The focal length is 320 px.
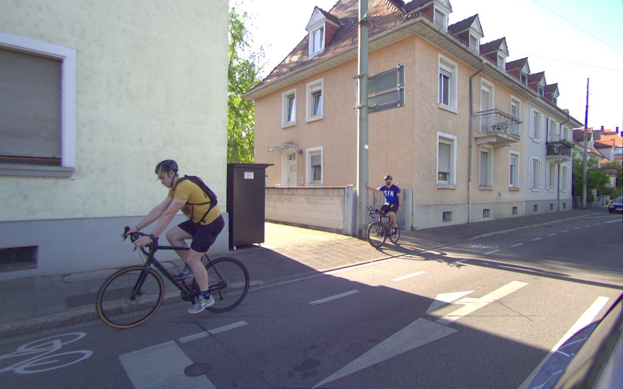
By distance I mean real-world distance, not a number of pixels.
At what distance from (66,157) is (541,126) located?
26686 mm

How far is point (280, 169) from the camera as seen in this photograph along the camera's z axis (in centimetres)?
1877

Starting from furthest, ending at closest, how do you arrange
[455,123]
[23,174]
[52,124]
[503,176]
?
[503,176], [455,123], [52,124], [23,174]

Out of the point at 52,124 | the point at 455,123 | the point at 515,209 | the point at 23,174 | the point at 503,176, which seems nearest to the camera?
the point at 23,174

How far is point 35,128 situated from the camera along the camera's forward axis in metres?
5.22

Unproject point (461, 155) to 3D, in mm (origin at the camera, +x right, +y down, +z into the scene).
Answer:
(6969, -1549, 14532)

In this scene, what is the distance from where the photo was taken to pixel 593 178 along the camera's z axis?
31.9 metres

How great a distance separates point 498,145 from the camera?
16966mm

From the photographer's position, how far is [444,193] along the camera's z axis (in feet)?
44.5

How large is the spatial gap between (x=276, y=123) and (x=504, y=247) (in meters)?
13.5

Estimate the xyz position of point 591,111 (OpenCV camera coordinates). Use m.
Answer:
(27.11, -7.24, 30.76)

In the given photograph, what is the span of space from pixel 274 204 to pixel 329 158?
4.00 meters

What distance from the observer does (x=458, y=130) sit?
46.9ft

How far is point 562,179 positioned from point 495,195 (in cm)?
1342

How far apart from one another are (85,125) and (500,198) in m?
18.7

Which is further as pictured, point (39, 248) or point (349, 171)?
point (349, 171)

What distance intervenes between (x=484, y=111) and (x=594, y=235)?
7.56m

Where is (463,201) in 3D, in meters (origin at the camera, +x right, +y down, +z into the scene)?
(7.13, 0.48, 14.71)

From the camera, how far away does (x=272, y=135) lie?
63.8 feet

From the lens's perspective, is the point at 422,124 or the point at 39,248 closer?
the point at 39,248

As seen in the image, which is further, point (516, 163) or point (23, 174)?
point (516, 163)

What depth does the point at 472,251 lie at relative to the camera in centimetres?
845

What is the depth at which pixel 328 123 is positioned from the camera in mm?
15704
